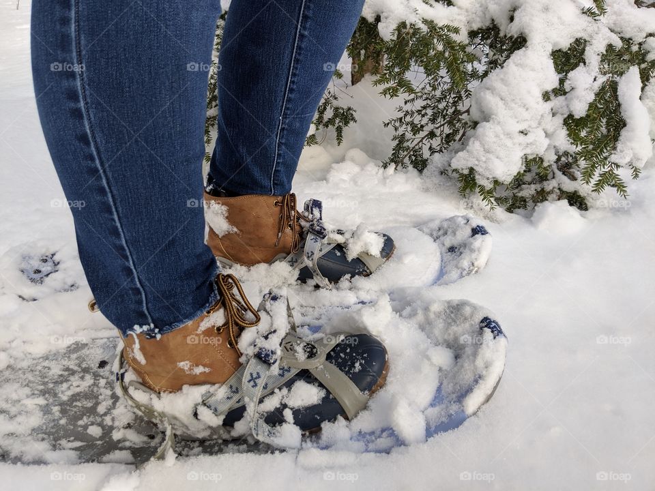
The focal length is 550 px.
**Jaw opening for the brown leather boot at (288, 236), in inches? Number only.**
3.5

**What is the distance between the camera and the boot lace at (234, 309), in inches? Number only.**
22.8

